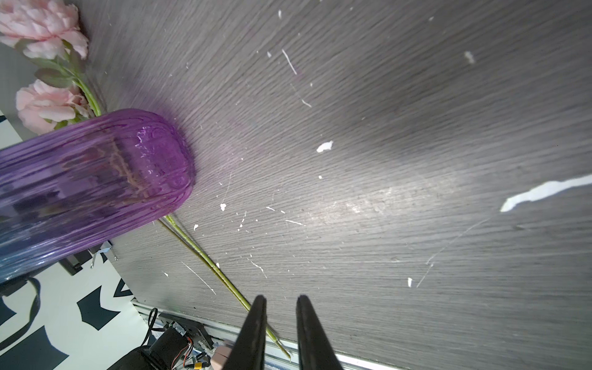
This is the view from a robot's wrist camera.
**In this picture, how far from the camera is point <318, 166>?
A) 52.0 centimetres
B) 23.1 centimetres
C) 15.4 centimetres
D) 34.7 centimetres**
C) 15.4 centimetres

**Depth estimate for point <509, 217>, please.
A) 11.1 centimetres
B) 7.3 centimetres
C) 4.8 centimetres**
A) 11.1 centimetres

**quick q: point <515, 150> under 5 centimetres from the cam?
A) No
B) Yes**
A) No

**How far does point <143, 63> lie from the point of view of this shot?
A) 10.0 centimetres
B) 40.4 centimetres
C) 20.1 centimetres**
C) 20.1 centimetres

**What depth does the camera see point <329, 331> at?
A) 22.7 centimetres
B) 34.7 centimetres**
A) 22.7 centimetres

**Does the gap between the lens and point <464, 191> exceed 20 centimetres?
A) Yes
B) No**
B) No

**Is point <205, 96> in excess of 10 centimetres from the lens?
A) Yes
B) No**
A) Yes

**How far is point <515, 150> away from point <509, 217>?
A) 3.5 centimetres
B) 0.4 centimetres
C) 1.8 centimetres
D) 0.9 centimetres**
A) 3.5 centimetres

